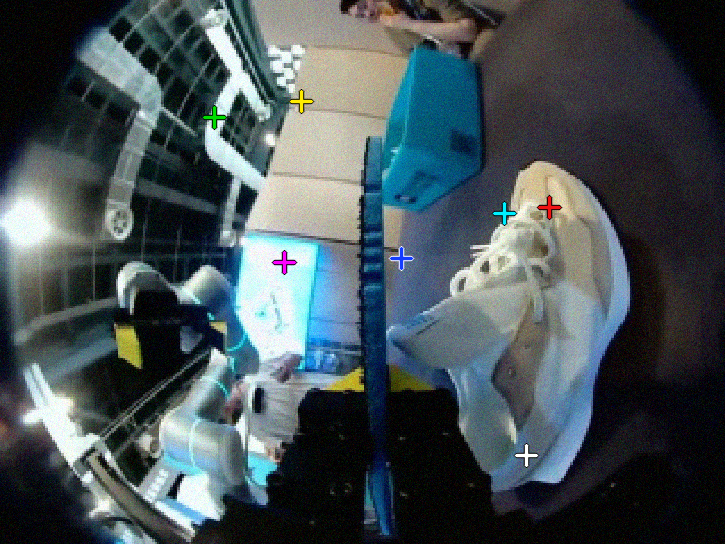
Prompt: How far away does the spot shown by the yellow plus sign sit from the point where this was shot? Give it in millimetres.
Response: Close to 1946 mm.

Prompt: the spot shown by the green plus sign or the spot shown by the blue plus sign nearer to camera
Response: That would be the spot shown by the blue plus sign.

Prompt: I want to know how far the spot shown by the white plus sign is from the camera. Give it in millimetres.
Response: 94 mm.

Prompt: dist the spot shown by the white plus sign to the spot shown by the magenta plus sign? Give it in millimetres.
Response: Estimated: 1898 mm.

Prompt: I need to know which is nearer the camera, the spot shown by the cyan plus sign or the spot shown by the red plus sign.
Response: The spot shown by the red plus sign is closer to the camera.

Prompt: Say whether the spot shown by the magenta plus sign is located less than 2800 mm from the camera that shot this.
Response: Yes.

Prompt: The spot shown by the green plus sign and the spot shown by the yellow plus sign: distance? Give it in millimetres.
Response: The distance is about 3054 mm.

